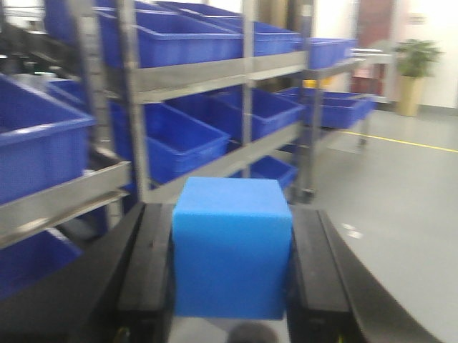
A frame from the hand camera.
grip width for the blue block located at (x=233, y=247) - 33 millimeters
range to the blue block located at (x=233, y=247) - 99 millimeters
